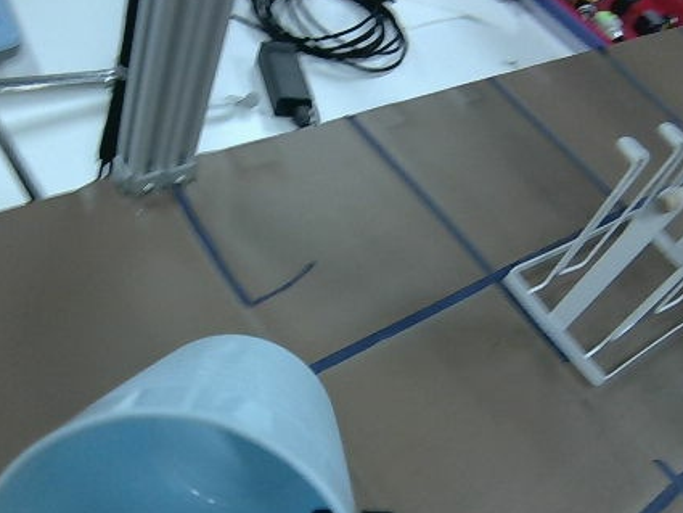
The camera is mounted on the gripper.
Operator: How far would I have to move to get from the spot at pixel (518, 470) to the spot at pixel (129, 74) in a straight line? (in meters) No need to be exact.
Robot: about 0.45 m
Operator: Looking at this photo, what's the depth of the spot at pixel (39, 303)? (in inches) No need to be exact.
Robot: about 23 in
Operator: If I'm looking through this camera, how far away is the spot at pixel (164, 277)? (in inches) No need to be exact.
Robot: about 26 in
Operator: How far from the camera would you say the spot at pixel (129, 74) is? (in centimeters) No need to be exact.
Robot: about 57 cm
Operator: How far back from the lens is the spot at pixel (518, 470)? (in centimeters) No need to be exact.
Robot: about 63 cm
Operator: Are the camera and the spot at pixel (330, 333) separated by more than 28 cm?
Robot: yes
